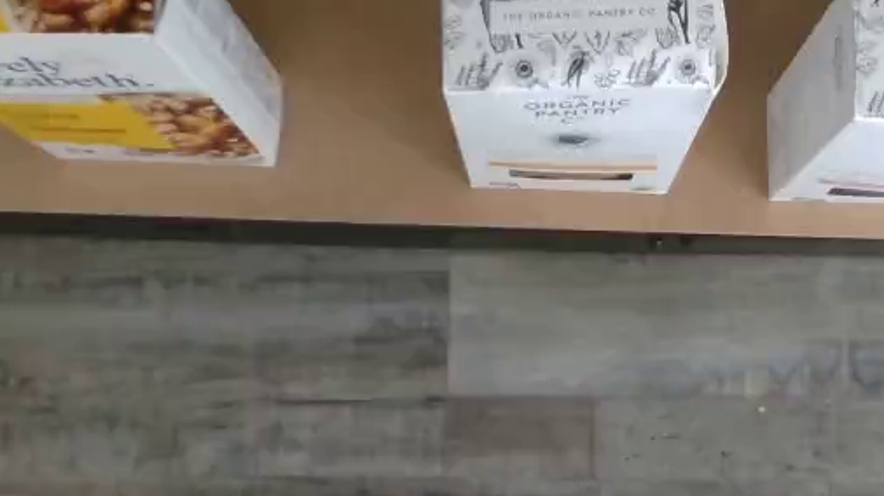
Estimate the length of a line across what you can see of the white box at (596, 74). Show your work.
Physical size ≈ 12.1 cm
Opposite edges: (444, 71), (723, 77)
Apparent size = √((723 - 444)² + (77 - 71)²) = 279 px
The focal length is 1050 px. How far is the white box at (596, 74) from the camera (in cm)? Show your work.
Distance = focal length × physical size / apparent size = 1050 × 12.1 / 279 = 45.5 cm
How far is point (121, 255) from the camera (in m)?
0.708
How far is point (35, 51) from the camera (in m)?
0.461
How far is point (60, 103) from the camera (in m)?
0.523
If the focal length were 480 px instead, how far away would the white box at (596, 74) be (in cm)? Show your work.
Distance = focal length × physical size / apparent size = 480 × 12.1 / 279 = 20.8 cm
